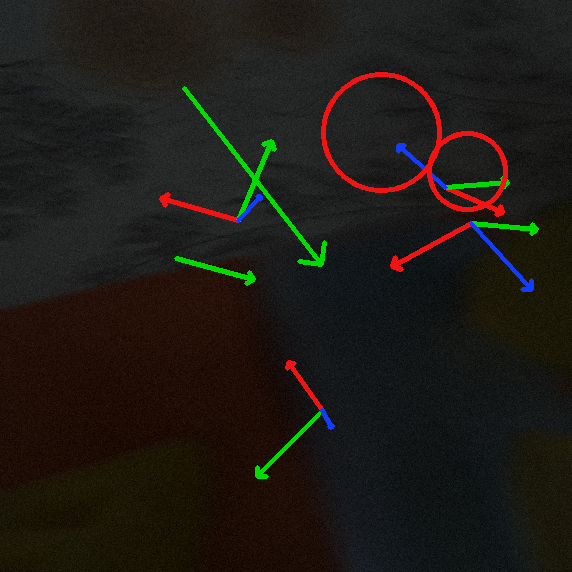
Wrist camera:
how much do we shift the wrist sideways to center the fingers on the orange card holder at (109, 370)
About 5.3cm to the left.
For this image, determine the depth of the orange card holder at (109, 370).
The orange card holder at (109, 370) sits about 9.7cm away.
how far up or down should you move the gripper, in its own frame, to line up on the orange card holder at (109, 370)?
A correction of 1.4cm up.
